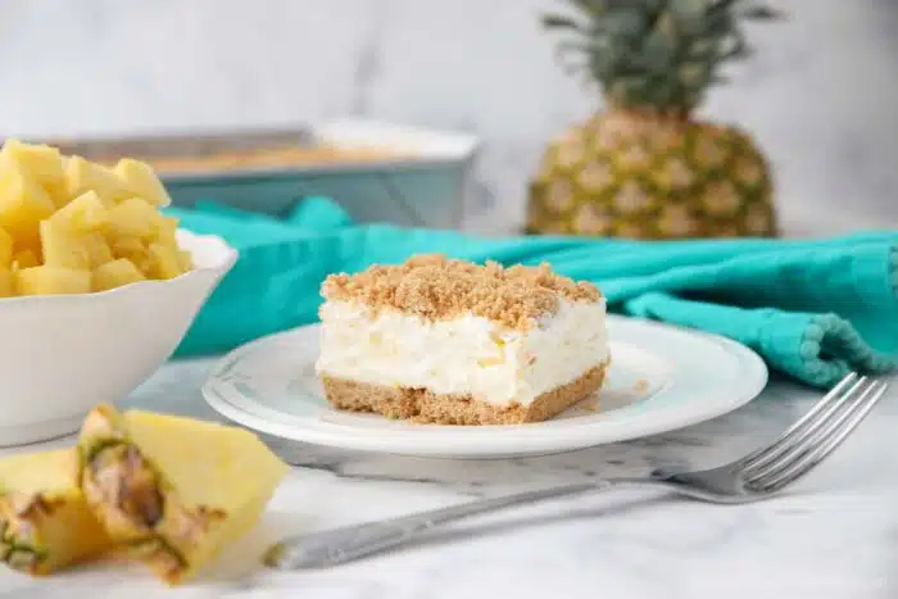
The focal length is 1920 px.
The true width of the pineapple wedge with skin at column 173, row 486 is 50 mm.
The range from the camera to the square dessert slice at column 459, row 343 is 622 mm.
End to end, the square dessert slice at column 459, row 343 spans about 94 mm.
